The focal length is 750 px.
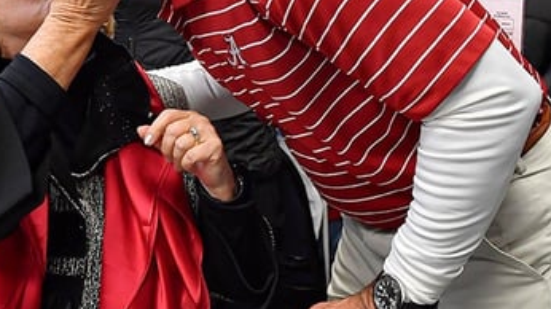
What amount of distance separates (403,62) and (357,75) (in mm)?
60

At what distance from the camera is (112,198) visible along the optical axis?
3.50 feet

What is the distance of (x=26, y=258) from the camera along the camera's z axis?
0.99 metres

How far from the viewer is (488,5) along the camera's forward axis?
2122 mm

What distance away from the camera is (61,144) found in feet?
3.33

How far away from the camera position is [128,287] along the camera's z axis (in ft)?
3.35

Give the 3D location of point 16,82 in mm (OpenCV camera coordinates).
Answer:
(-319, -89, 901)

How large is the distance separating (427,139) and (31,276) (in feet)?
1.77

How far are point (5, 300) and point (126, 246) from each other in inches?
6.9

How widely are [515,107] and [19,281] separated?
646mm

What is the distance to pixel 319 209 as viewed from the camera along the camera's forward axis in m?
2.16

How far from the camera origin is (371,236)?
1140mm

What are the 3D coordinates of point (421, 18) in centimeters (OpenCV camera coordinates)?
(15, -14, 76)

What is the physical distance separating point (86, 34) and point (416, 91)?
41cm

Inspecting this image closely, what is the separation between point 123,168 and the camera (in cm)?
108

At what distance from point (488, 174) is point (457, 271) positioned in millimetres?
121

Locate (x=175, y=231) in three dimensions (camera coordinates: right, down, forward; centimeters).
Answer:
(-14, 11, 109)

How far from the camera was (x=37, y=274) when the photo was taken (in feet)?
3.23
